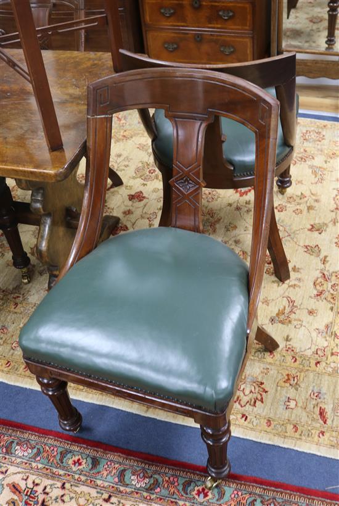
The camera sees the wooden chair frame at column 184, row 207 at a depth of 195 cm.
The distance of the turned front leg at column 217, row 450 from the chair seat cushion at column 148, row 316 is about 35 cm.
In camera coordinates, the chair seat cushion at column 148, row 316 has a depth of 171 cm.
